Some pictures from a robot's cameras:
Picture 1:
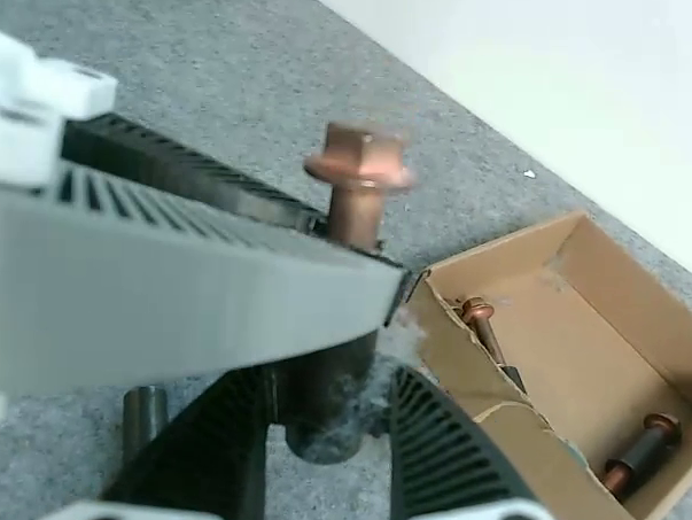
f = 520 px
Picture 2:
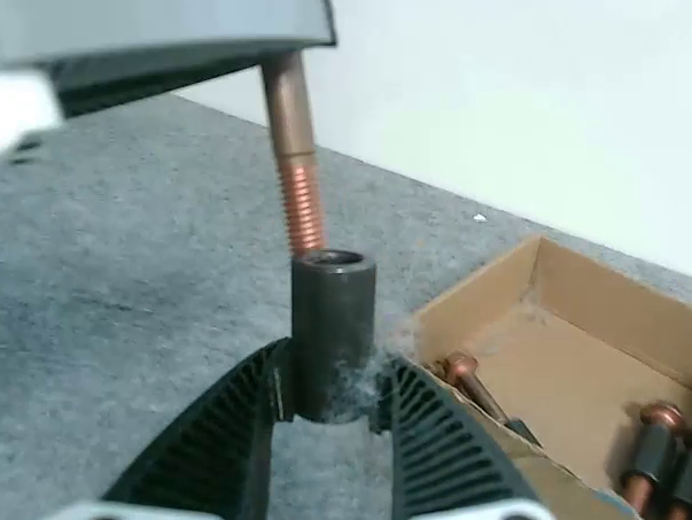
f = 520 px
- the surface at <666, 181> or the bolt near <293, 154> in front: the bolt near <293, 154>
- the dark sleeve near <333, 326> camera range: 10.6 centimeters
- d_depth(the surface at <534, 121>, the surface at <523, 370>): 13.0 centimeters
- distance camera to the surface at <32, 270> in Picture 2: 34.6 centimeters
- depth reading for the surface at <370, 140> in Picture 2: 53.5 centimeters
